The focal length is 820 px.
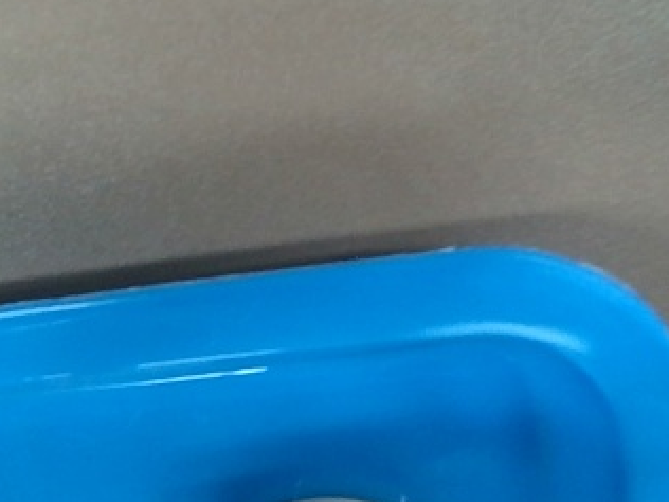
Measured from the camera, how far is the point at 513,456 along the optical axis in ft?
0.535

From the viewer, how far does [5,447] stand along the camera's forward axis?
174mm

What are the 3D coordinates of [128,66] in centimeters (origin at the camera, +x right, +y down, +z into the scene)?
(-3.9, -3.5, 15.8)

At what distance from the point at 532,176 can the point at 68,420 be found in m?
0.107

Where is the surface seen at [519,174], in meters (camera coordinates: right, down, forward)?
(0.035, -0.014, 0.155)

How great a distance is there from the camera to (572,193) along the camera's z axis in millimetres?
155

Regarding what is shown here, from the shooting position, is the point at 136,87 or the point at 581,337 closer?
the point at 581,337

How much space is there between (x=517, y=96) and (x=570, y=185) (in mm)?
19

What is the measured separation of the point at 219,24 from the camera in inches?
6.12

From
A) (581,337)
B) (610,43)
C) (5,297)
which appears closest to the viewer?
(581,337)

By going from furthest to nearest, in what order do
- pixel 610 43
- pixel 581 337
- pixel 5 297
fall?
pixel 5 297, pixel 610 43, pixel 581 337

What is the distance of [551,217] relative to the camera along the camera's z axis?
156 millimetres

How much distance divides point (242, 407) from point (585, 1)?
102 millimetres

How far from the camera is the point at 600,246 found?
0.156 metres

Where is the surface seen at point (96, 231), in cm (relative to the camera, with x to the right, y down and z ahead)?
(-4.8, -0.4, 16.5)

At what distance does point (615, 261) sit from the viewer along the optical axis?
156 millimetres

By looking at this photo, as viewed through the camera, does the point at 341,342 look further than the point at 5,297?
No

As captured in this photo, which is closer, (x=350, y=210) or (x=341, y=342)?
(x=341, y=342)

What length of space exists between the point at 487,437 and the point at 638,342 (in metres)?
0.046

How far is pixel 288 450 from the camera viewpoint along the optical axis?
0.168m

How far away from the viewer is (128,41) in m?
0.158

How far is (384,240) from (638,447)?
0.060 metres
